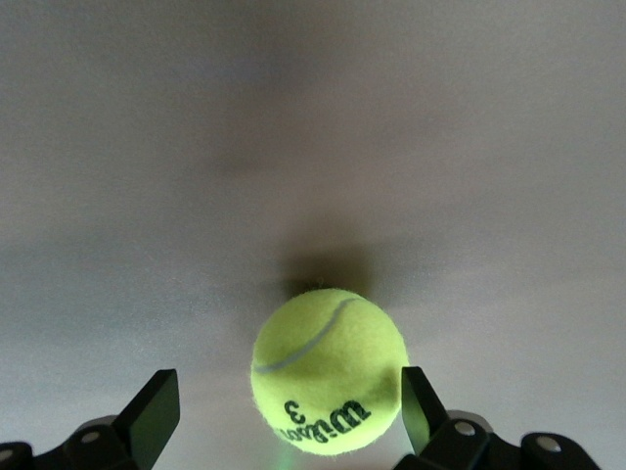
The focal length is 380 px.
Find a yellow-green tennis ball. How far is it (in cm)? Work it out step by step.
Pixel: (329, 357)
Endpoints: (254, 357), (400, 385)
Apparent span = sqrt((400 - 254)**2 + (385 - 357)**2) = 149 px
Real span ~ 5.9 cm
Depth = focal length * real span / apparent span = 380 * 5.9 / 149 = 15.0 cm
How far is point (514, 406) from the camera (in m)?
0.259
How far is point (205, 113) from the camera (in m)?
0.123
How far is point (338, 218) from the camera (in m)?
0.152
